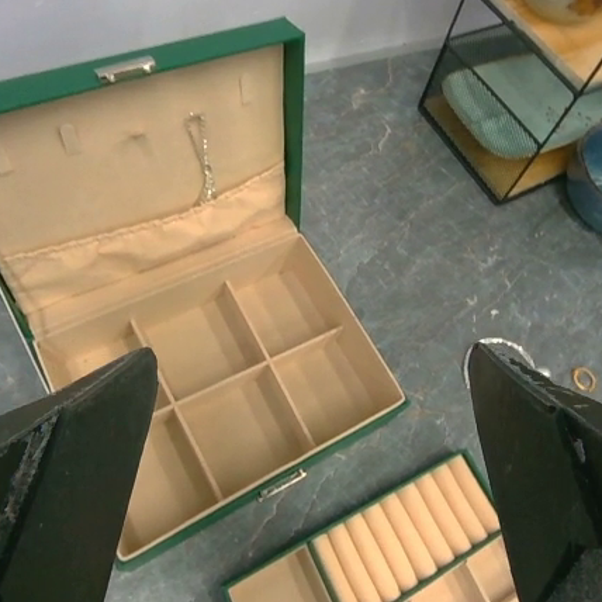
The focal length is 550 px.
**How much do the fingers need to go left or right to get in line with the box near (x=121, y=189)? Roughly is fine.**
left by 5 inches

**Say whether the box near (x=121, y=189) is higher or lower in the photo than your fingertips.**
higher

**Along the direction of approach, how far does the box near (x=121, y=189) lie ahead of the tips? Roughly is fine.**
8 inches

